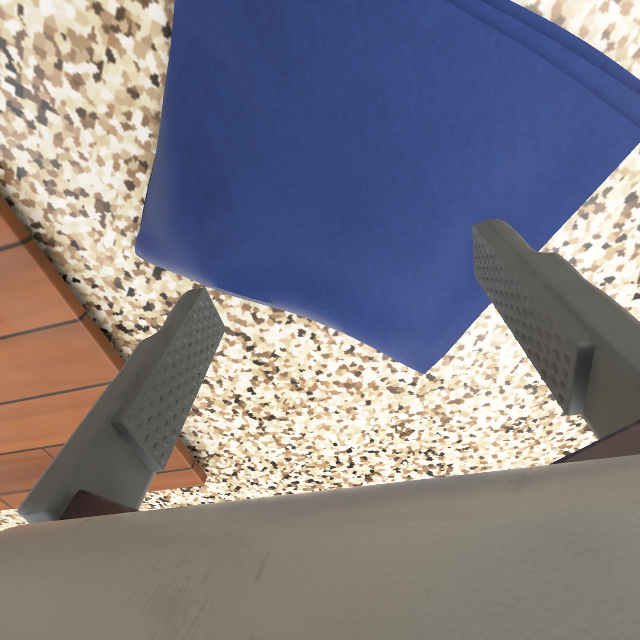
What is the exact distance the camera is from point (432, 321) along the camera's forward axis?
221 mm

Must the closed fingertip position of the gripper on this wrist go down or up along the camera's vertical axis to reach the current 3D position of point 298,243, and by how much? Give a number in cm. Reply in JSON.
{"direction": "up", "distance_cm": 2.6}

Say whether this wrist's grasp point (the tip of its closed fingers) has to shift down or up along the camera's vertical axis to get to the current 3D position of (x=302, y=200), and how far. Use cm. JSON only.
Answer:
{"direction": "up", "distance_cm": 4.5}

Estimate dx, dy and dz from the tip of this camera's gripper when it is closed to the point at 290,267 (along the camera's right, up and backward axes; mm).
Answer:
(-23, 14, -58)

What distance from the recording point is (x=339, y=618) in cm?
3.6

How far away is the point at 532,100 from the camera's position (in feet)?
0.508

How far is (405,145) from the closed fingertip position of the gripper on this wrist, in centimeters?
7.5

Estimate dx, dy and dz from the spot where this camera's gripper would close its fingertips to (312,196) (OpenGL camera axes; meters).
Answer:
(-0.010, 0.046, -0.037)

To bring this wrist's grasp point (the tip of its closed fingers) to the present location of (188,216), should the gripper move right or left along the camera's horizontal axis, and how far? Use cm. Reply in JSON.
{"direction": "left", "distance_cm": 7.2}

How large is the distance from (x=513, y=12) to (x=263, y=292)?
0.536 feet

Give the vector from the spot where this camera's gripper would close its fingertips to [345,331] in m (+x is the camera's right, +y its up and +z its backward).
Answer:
(0.009, -0.022, -0.075)

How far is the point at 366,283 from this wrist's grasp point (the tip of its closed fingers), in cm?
6.7

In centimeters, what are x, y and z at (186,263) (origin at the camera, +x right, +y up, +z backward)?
(-7.2, 3.1, -19.7)

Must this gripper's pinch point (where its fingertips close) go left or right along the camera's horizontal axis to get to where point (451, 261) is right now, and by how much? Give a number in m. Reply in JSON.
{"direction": "right", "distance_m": 0.065}

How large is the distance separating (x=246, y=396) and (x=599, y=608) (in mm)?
254

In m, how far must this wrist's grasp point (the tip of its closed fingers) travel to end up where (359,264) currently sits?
0.061

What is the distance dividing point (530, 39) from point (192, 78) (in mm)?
137

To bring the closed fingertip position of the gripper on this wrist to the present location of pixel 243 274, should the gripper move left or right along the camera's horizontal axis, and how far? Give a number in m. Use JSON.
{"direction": "left", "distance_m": 0.050}

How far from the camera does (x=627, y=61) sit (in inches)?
5.89

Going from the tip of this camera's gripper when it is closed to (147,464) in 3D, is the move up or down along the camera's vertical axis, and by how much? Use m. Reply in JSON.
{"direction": "down", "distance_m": 0.055}
